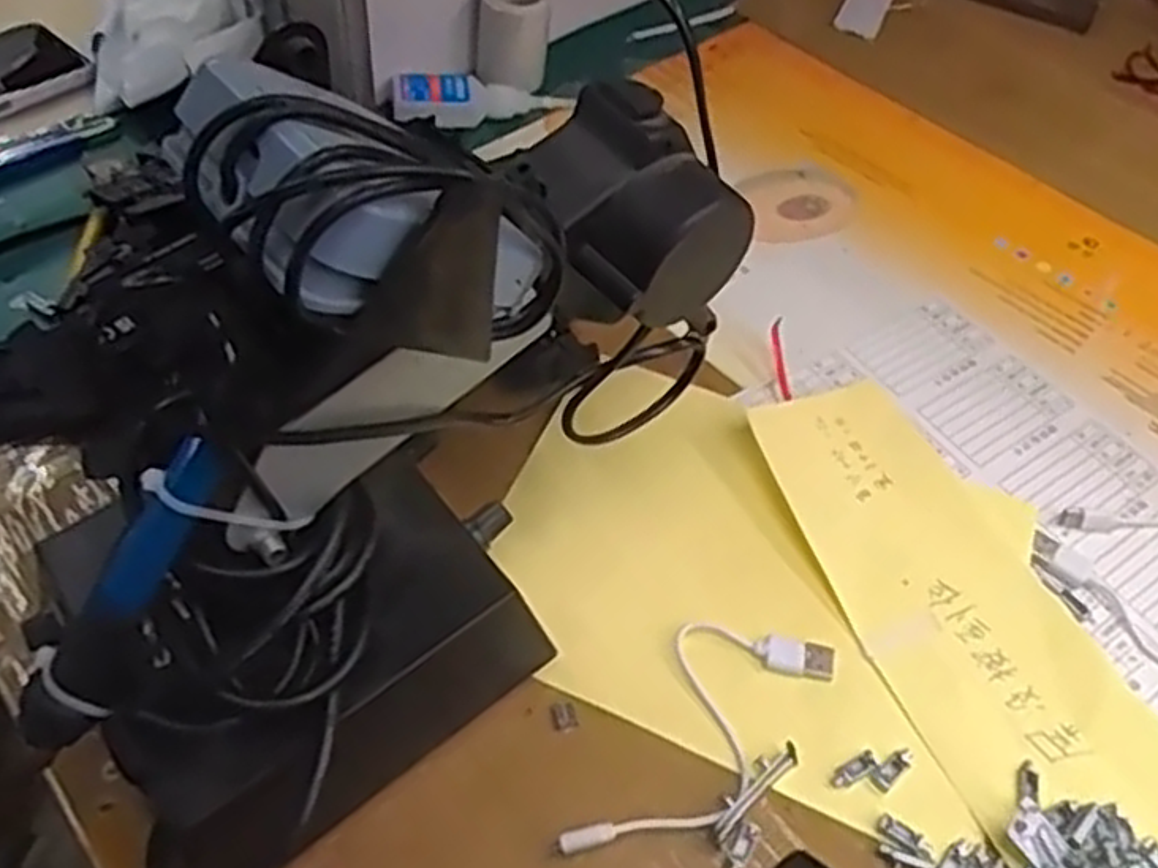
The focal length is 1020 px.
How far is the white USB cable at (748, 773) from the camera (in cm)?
37.3
